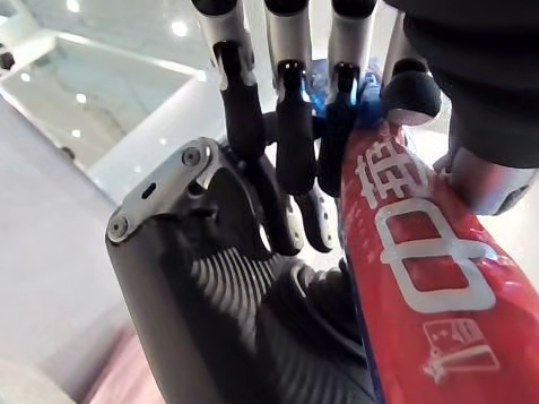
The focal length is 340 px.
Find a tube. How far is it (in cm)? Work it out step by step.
Location: (432, 267)
Edge pixels: (372, 378), (517, 263)
Size in pixels = √((517 − 372)² + (378 − 263)²) = 185 px
True size ≈ 4.6 cm
Distance from the camera = focal length × true size / size in pixels = 340 × 4.6 / 185 = 8.5 cm
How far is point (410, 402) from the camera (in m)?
0.069
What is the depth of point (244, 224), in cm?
14.0
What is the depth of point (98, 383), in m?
0.695
